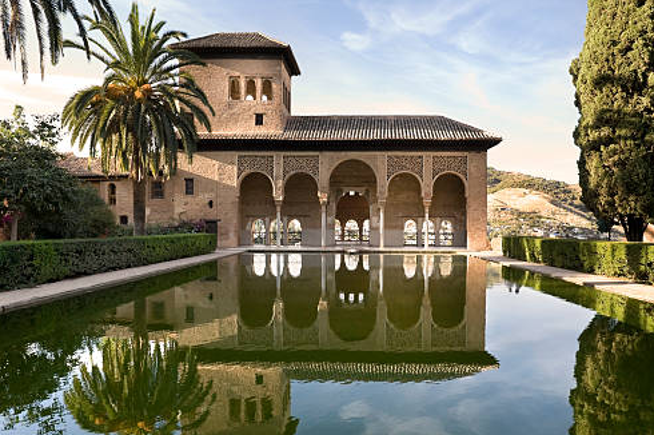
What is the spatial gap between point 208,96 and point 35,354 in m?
24.0

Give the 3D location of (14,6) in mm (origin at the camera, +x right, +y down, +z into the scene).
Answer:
(-7236, -4878, 10372)

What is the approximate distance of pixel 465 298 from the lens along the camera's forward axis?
8.41 meters

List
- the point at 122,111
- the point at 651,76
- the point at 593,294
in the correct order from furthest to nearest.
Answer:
the point at 122,111, the point at 651,76, the point at 593,294

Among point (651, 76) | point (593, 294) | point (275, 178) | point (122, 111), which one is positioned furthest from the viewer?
point (275, 178)

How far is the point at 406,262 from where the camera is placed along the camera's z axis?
17.7m

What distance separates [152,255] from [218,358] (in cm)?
1198

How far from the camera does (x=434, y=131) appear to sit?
2615cm

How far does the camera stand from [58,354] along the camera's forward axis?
458cm

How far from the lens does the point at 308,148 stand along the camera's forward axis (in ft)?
85.0

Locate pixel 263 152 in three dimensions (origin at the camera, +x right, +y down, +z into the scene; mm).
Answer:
(-3769, -3832, 26110)

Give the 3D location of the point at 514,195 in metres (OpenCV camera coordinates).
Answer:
(27.59, -3.19, 63.64)

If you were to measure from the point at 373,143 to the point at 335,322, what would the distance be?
20277 mm

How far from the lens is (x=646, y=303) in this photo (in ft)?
25.7

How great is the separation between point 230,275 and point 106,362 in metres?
8.21

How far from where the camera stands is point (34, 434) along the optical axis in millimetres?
2860

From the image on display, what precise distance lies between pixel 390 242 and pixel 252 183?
32.1 ft

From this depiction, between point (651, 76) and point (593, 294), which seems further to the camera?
point (651, 76)

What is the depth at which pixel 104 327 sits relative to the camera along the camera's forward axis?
5.79 meters

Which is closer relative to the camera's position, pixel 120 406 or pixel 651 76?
pixel 120 406

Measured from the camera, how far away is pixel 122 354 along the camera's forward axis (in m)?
4.53

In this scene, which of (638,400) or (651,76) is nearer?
(638,400)

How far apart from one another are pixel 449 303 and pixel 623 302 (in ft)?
11.0
